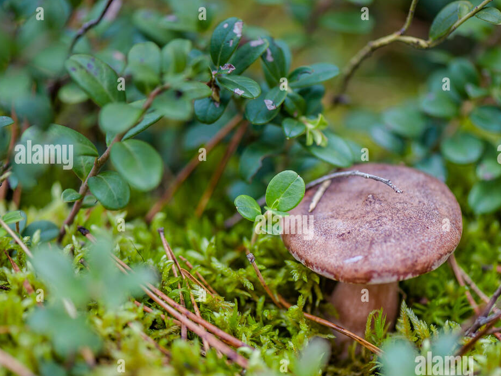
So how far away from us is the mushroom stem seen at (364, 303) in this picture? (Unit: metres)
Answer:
0.214 m
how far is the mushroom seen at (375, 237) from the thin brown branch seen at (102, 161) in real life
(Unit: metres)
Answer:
0.090 m
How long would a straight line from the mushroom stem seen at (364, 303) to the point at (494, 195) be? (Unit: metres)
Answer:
0.078 m
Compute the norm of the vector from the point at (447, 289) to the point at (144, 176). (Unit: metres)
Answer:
0.119 m
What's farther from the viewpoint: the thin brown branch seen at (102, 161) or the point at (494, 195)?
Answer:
The point at (494, 195)
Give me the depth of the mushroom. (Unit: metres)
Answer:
0.182 m
